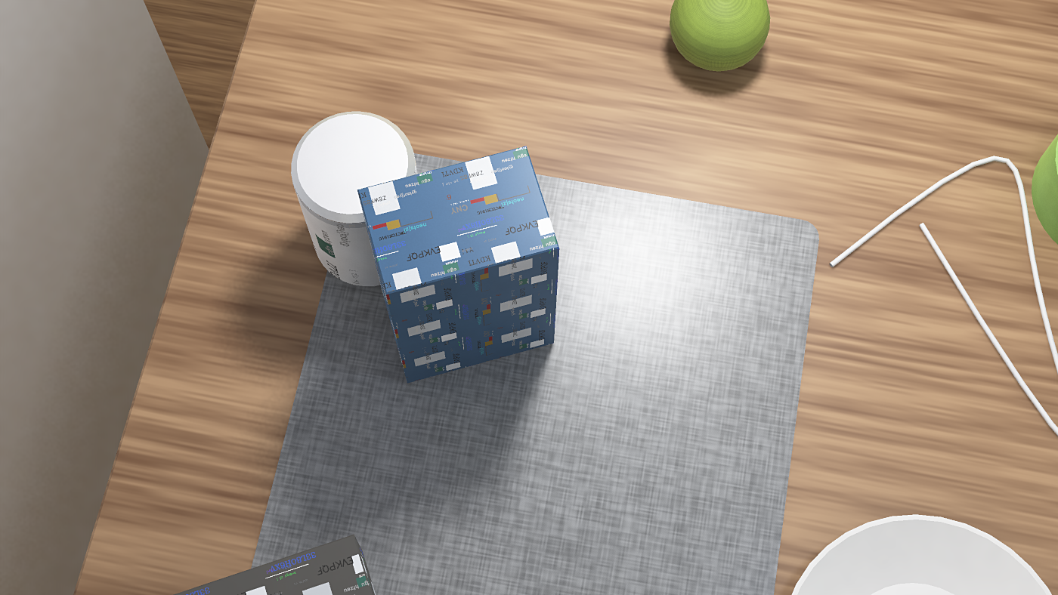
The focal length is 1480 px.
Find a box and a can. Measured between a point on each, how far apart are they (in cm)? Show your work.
Box: at (465, 262), depth ~ 80.1 cm
Can: at (335, 183), depth ~ 87.1 cm
Gap in the image plane ~ 9.3 cm
Depth gap = 87.1 - 80.1 = 7.0 cm
Straight-line distance = sqrt(gap in the image plane**2 + depth gap**2) = sqrt(9.3**2 + 7.0**2) = 11.6 cm
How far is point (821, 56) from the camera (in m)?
1.031
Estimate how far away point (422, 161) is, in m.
0.999
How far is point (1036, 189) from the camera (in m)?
0.984
